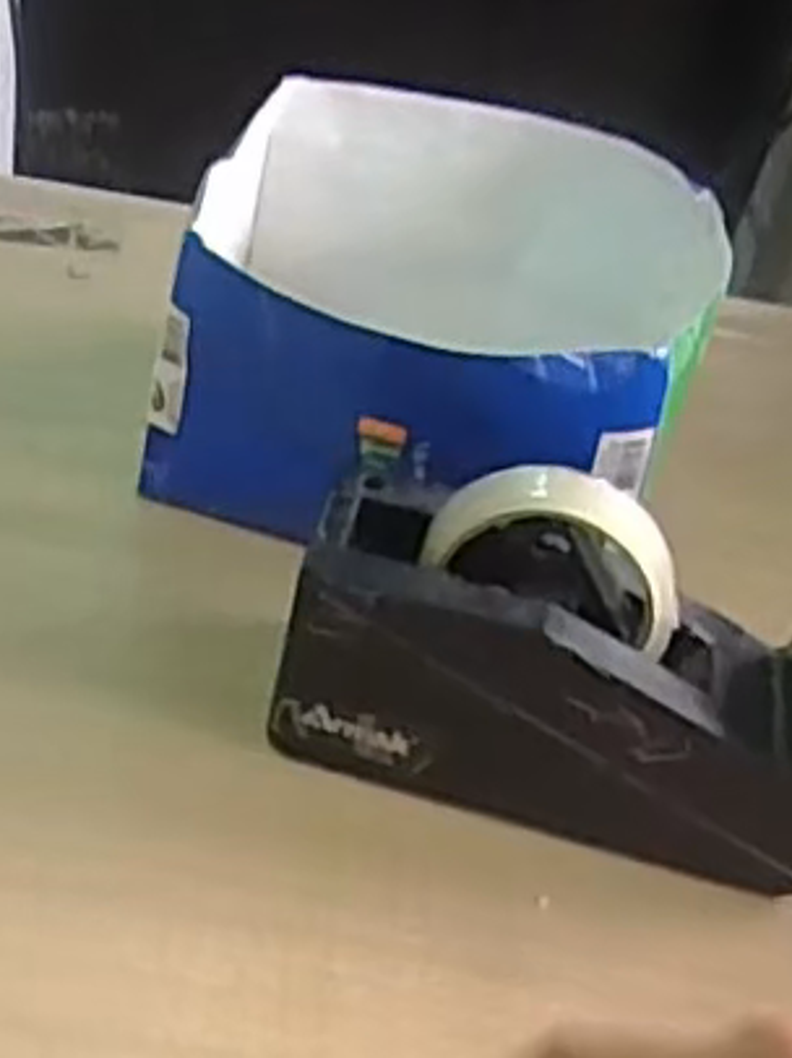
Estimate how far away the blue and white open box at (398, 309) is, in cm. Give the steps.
Edges: (168, 294), (724, 294)
Real size ~ 25.7 cm
Size in the image = 724 - 168 = 556 px
Focal length ~ 1500 px
Depth = focal length * real size / size in the image = 1500 * 25.7 / 556 = 69.3 cm
